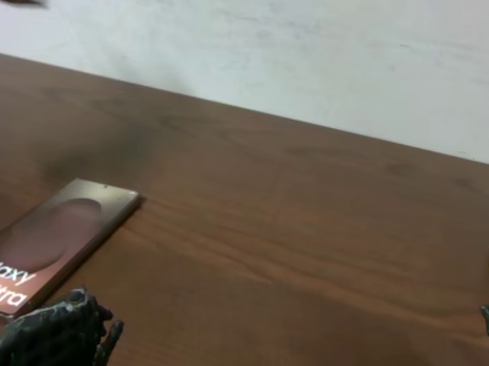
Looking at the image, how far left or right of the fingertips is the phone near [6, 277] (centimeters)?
Left by 20.2 centimetres.
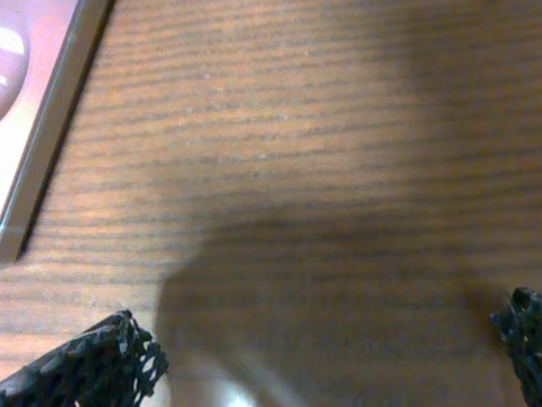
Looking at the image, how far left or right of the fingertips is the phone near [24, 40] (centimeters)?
Left by 8.6 centimetres.
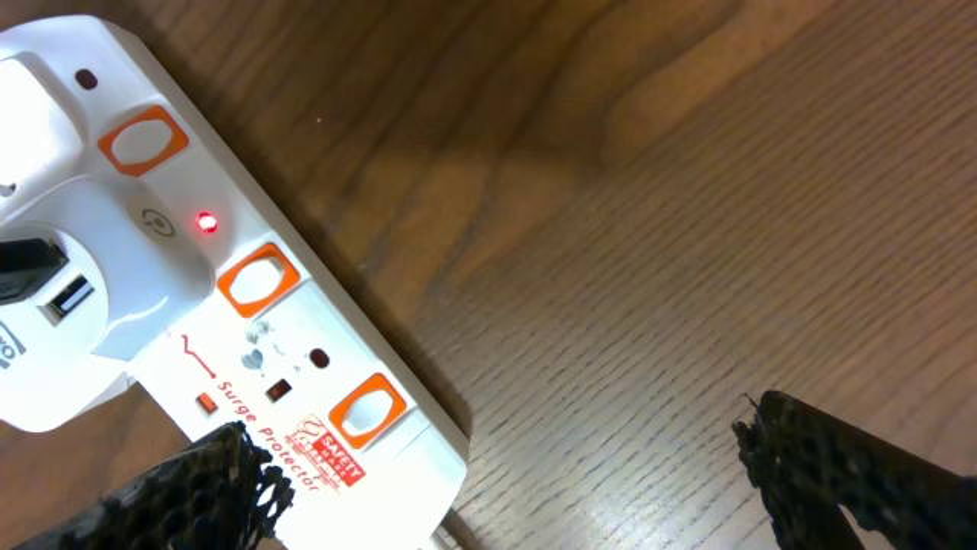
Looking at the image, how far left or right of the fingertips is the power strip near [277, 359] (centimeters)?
Left by 6.5 centimetres.
